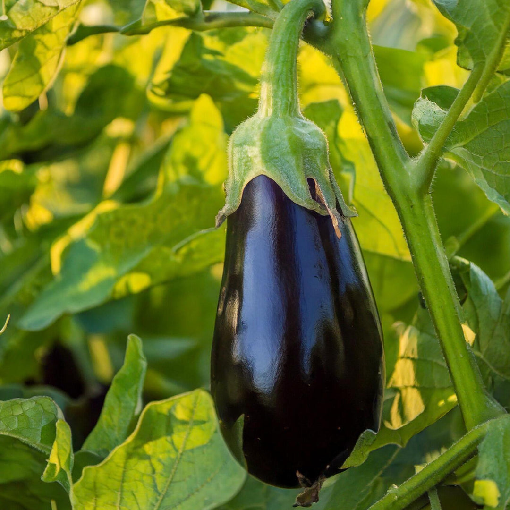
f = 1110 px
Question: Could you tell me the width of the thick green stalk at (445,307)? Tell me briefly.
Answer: About 14 mm, judging by the image.

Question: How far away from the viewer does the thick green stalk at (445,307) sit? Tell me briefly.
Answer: 529 mm or so.

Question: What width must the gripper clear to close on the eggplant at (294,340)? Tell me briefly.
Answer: Just about 80 mm.

